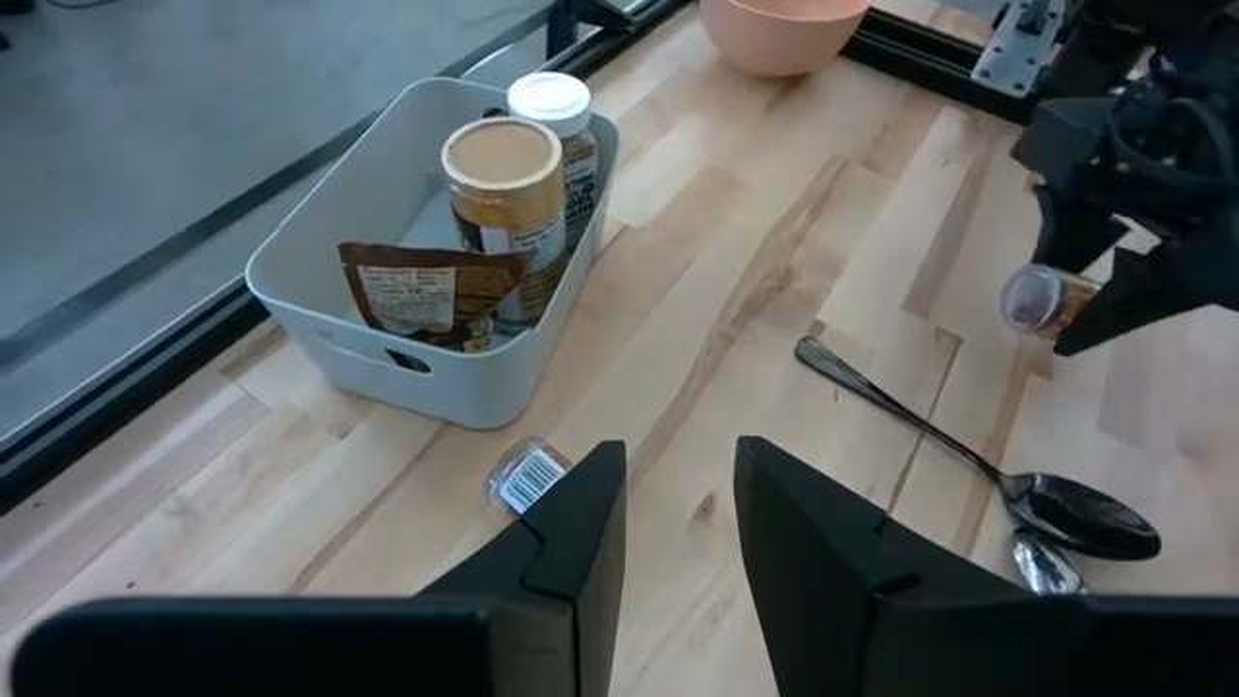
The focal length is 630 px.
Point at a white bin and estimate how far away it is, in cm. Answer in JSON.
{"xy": [376, 202], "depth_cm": 37.8}
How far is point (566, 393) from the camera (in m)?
0.359
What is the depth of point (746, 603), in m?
0.299
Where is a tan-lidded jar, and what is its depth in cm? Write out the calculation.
Pixel: (500, 151)
Edges: (462, 233), (562, 211)
Apparent size = √((562 − 462)² + (233 − 211)²) = 102 px
True size ≈ 5.1 cm
Depth = focal length × true size ÷ apparent size = 630 × 5.1 ÷ 102 = 31.5 cm
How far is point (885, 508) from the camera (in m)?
0.333
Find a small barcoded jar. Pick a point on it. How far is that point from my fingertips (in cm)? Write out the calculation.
Where the fingertips would meet: pixel (683, 464), depth ≈ 11.0 cm
Small barcoded jar: pixel (535, 465), depth ≈ 28.7 cm
Ahead = object depth − fingertip depth = 28.7 − 11.0 = 17.7 cm
Right of the fingertips ≈ -5.1 cm
Down from the fingertips ≈ 3.2 cm
Straight-line distance = √(ahead² + right² + down²) = √(17.7² + (-5.1)² + 3.2²) = 18.7 cm
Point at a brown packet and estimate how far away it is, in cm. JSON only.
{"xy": [428, 291], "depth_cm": 28.3}
